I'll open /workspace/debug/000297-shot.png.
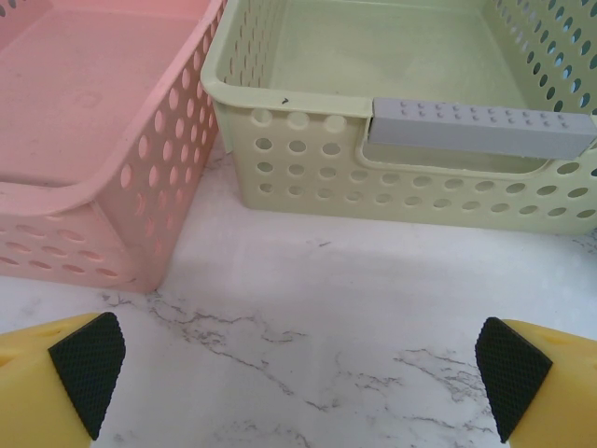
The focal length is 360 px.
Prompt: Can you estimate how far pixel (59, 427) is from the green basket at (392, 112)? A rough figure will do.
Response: About 13 cm

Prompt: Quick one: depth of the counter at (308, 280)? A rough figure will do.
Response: About 18 cm

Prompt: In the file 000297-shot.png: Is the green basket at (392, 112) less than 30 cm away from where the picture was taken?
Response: Yes

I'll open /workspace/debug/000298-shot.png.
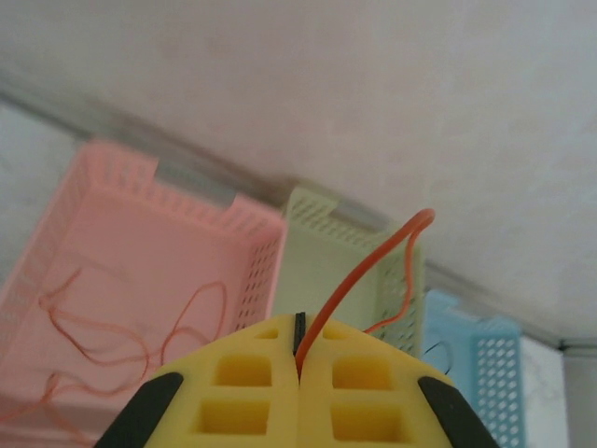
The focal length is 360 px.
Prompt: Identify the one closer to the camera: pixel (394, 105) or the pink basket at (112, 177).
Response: Pixel (394, 105)

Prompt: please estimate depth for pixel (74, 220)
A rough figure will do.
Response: About 36 cm

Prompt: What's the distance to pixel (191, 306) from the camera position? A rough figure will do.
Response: About 40 cm

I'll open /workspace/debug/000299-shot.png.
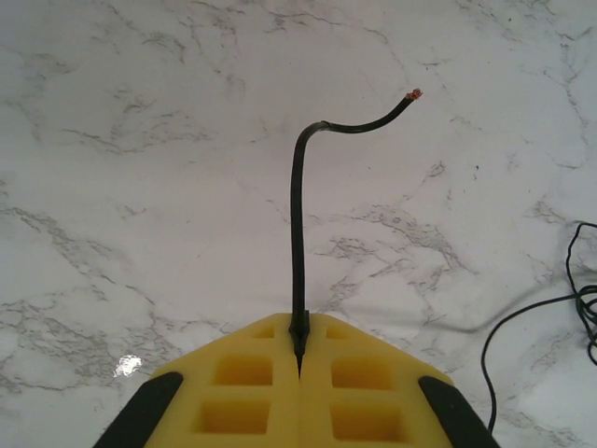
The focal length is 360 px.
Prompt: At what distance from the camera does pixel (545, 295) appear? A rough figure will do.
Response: About 26 cm

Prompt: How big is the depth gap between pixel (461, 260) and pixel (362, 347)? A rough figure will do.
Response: About 18 cm

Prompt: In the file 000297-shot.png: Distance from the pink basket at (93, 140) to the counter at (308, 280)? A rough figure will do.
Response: About 17 cm

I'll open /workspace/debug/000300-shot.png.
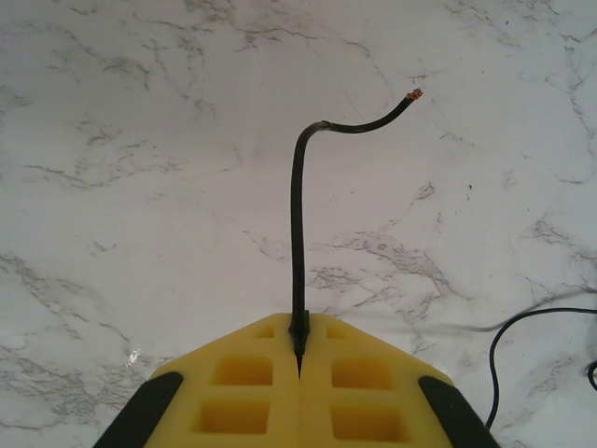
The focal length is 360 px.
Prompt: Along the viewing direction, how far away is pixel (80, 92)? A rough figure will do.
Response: About 20 cm

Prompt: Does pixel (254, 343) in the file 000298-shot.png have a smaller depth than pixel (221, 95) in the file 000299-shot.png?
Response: Yes

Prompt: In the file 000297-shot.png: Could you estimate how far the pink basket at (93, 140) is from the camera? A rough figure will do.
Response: About 23 cm

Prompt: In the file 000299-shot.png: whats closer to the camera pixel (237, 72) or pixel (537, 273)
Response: Pixel (237, 72)

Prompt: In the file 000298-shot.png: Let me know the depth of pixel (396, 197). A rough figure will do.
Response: About 42 cm

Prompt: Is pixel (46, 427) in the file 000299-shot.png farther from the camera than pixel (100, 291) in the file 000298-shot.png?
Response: No

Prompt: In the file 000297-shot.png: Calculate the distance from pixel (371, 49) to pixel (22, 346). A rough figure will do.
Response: About 31 cm

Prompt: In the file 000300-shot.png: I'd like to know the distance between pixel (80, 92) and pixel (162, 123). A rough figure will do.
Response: About 5 cm

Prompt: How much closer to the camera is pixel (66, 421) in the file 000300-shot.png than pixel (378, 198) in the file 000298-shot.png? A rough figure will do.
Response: 22 cm

